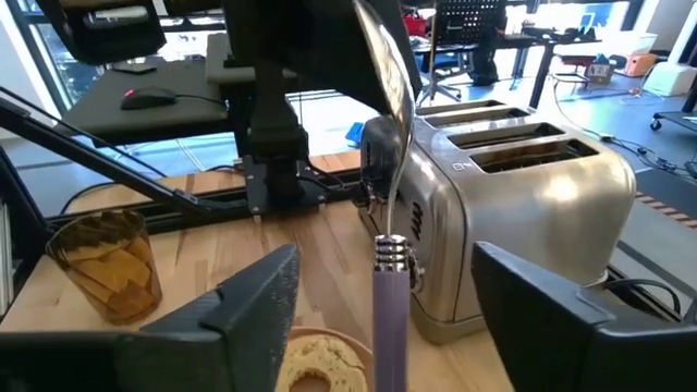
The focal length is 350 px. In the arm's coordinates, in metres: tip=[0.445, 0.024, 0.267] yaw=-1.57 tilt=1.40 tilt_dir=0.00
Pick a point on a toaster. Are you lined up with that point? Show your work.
Toaster: at (514, 184)
Going straight down, the gripper lands at: (388, 256)
Error right in the picture ≈ 0.138 m
Error up in the picture ≈ 0.208 m
Picture right, in the arm's axes = (cos(yaw), sin(yaw)) = (cos(-1.57), sin(-1.57)) = (0.001, -1.000)
Picture up, in the arm's axes = (-sin(yaw), cos(yaw)) = (1.000, 0.001)
Move = error right × picture right + error up × picture up = 0.138 × (0.001, -1.000) + 0.208 × (1.000, 0.001) = (0.208, -0.138) m
New position = tip + move = (0.445, 0.024) + (0.208, -0.138) = (0.653, -0.114) m
Length of the move = √(0.208² + (-0.138)²) = 0.250 m
Lined up (within 0.02 m)? 0.250 ≥ 0.02, so no
